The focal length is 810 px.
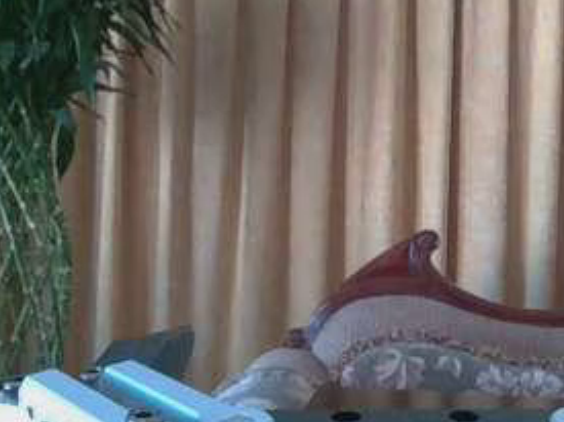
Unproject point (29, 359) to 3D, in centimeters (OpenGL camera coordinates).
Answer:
(-63.5, -37.3, -213.4)

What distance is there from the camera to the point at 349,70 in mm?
2536

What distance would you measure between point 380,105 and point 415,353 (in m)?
1.001

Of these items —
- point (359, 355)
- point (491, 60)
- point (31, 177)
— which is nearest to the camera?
point (359, 355)

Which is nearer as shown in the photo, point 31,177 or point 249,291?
point 31,177

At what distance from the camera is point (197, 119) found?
2.608 meters

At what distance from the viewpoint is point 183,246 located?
262.3 centimetres

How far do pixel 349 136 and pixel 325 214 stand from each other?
25.9cm

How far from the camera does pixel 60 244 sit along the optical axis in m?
2.047

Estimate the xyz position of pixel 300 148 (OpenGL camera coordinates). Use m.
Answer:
(0.062, 0.202, -2.564)

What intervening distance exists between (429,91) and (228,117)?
25.32 inches

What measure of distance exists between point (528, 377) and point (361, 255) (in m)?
0.896

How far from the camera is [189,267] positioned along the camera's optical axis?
2630mm

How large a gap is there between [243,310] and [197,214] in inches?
13.39

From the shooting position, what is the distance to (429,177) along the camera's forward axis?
2490 millimetres

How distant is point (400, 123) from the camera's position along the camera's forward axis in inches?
98.33

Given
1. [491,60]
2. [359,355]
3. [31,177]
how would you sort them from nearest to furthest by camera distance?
[359,355] < [31,177] < [491,60]

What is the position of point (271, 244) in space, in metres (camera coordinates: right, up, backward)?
(-0.028, -0.104, -2.613)

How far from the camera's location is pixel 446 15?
96.29 inches

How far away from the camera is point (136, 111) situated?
264.4 cm

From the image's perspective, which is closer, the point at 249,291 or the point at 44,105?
the point at 44,105

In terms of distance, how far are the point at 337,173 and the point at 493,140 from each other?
0.498m

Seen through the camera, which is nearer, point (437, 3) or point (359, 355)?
point (359, 355)
